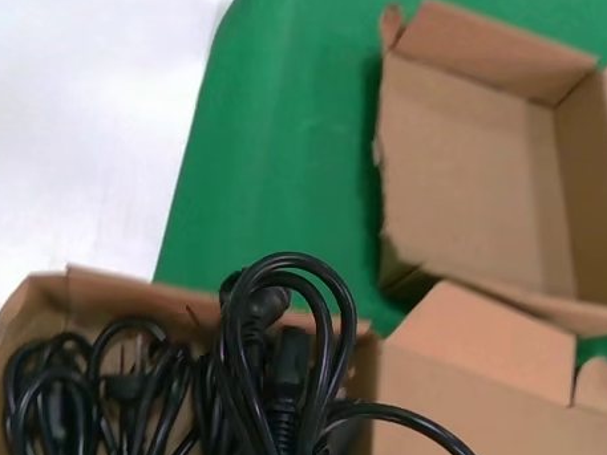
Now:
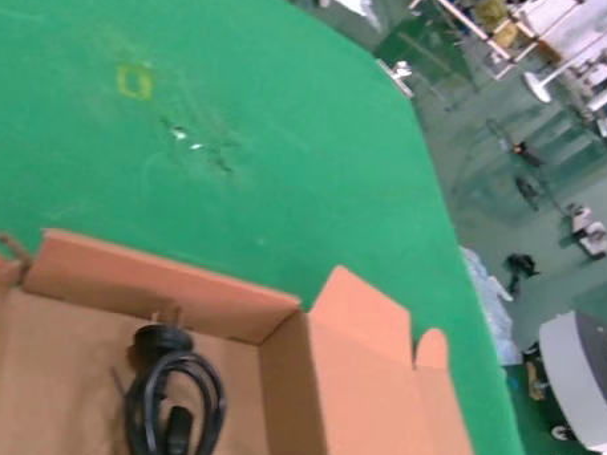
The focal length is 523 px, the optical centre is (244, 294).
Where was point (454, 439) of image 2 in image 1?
out of view
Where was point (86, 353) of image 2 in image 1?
[433, 95]
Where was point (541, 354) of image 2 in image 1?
out of view
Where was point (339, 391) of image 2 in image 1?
out of view
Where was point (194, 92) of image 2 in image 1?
out of view
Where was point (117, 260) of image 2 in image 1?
[463, 21]
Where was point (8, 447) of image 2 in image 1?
[395, 137]
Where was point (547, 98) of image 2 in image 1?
out of view
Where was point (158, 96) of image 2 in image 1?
out of view
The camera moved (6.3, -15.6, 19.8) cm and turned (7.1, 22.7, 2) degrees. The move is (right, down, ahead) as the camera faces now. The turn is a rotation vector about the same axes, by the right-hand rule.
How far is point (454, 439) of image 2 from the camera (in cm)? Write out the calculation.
Match in image 1: out of view, so can't triangulate
Depth by eye ≈ 46.4 cm
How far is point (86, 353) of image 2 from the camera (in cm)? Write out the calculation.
Match in image 1: (433, 95)
Lens distortion: small
With the camera's turn undone = (433, 95) rotated by (-7.1, -22.7, -2) degrees = (210, 173)
Parallax in y = 173 - 353 = -180 px
Pixels from centre = 173 - 294 = -121 px
Depth = (focal length · move down - pixels from centre · move ahead) / parallax = (523 · (-15.6) - (-121) · 19.8) / (-180) = (-8158.8 - (-2395.8)) / (-180) = -5763 / (-180) = 32.0 cm
